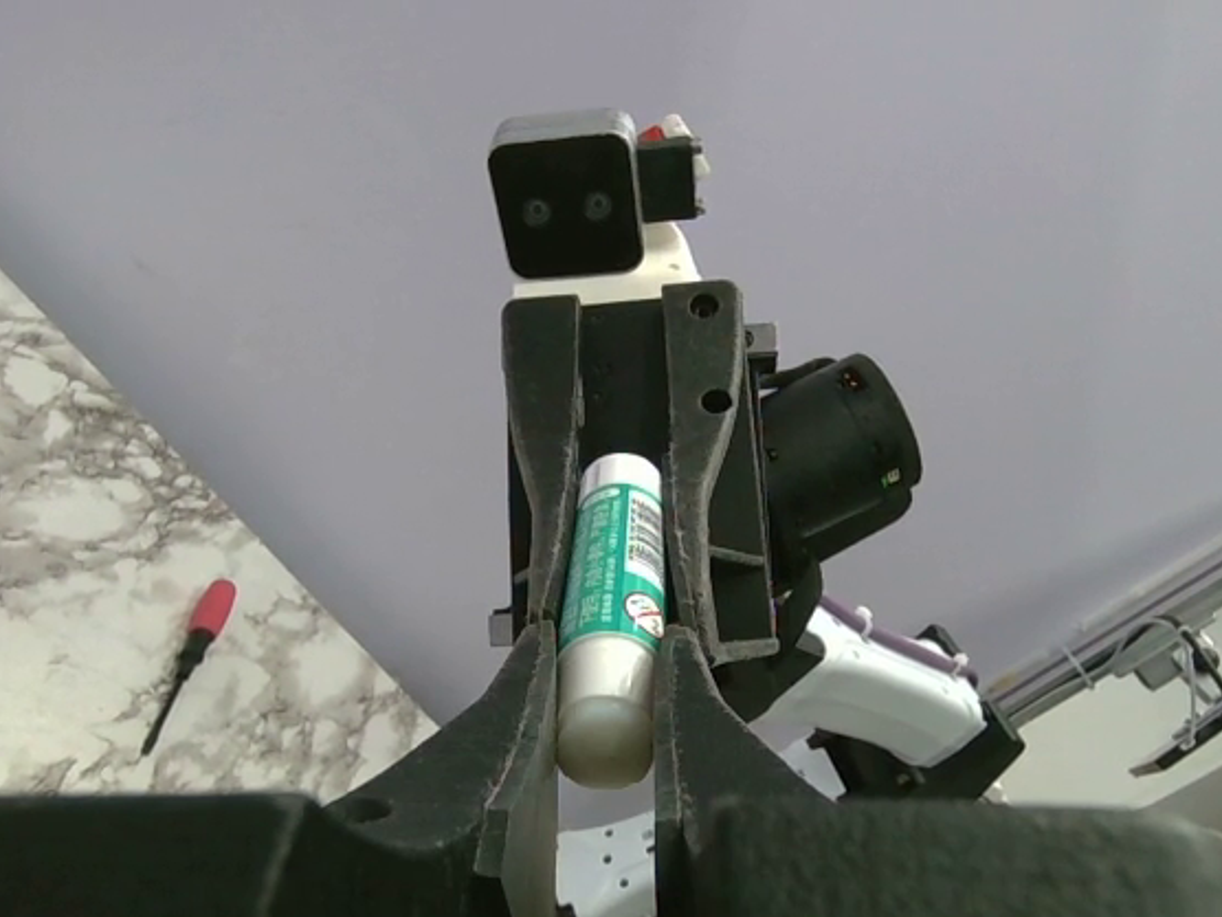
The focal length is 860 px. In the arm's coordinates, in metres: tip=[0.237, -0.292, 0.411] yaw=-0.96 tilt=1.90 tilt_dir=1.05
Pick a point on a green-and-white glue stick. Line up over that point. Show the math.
Green-and-white glue stick: pixel (609, 616)
Spot straight below the gripper: (614, 647)
Offset right in the image ≈ -0.005 m
Offset up in the image ≈ 0.000 m
Image right, in the arm's axes = (cos(yaw), sin(yaw)) = (cos(-0.96), sin(-0.96)) = (0.574, -0.819)
Image up, in the arm's axes = (-sin(yaw), cos(yaw)) = (0.819, 0.574)
Move = offset right × image right + offset up × image up = -0.005 × (0.574, -0.819) + 0.000 × (0.819, 0.574) = (-0.003, 0.004) m
Target = tip + move = (0.237, -0.292) + (-0.003, 0.004) = (0.234, -0.288) m
Distance to move = √((-0.003)² + 0.004²) = 0.005 m
Lined up already (within 0.02 m)? 0.005 < 0.02, so yes
